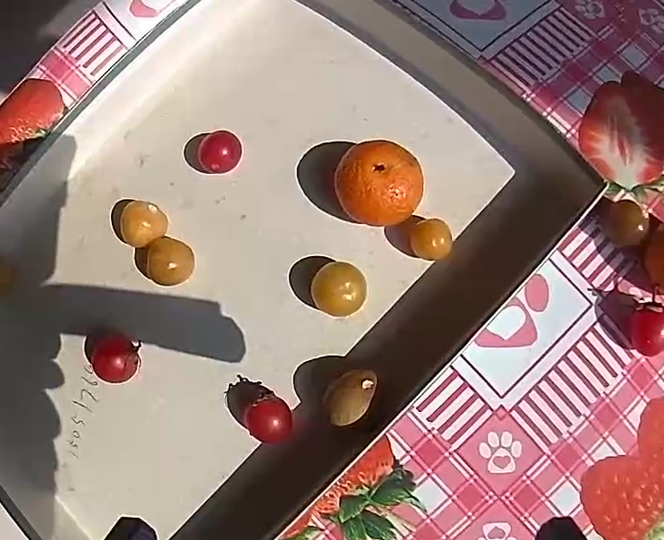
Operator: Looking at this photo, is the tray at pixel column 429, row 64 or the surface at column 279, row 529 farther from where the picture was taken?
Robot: The tray at pixel column 429, row 64
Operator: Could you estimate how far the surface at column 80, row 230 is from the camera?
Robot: 26.9 centimetres
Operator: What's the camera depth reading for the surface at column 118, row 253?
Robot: 26.3 centimetres
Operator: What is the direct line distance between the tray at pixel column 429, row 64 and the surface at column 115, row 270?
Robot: 18.4 centimetres
